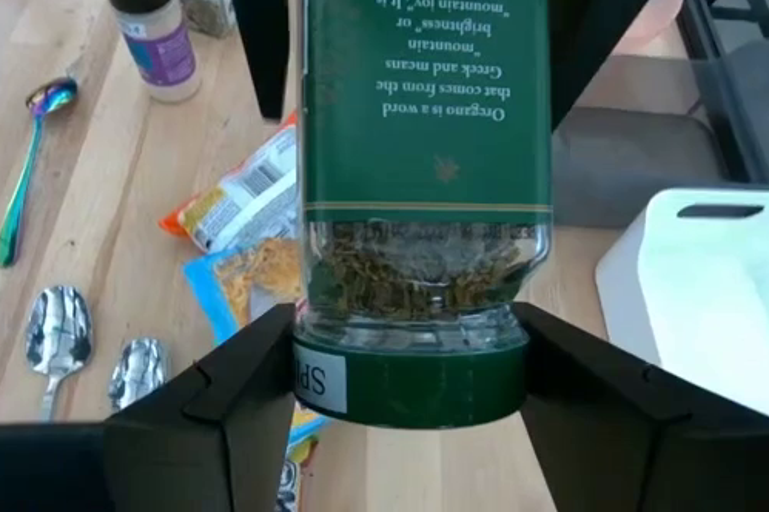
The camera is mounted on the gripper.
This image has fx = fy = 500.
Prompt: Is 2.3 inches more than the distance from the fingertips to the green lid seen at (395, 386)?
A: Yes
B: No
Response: A: Yes

